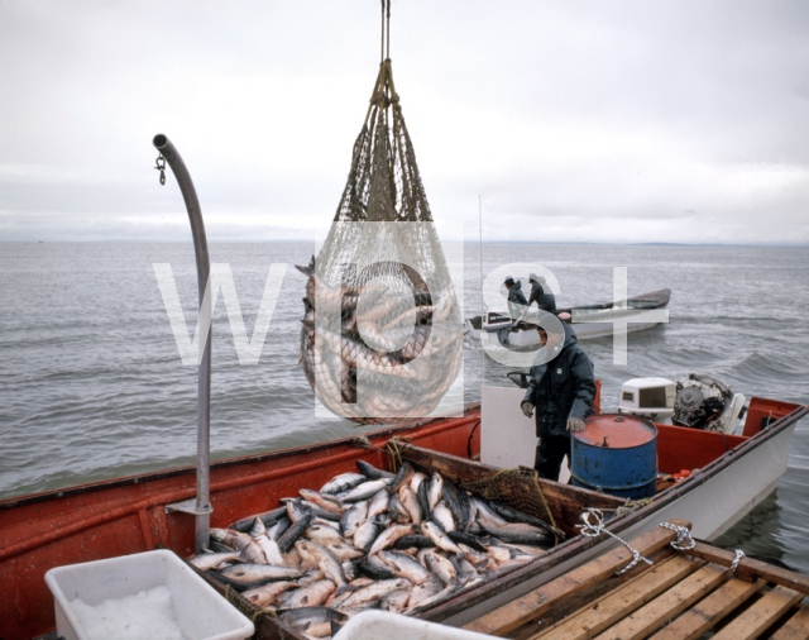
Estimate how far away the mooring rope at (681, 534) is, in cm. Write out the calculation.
Edges: (668, 522), (685, 550)
Physical size ≈ 23.2 cm
Size in the image = √((685 - 668)² + (550 - 522)²) = 33 px
Focal length ≈ 600 px
Depth = focal length · physical size / size in the image = 600 · 23.2 / 33 = 421.8 cm
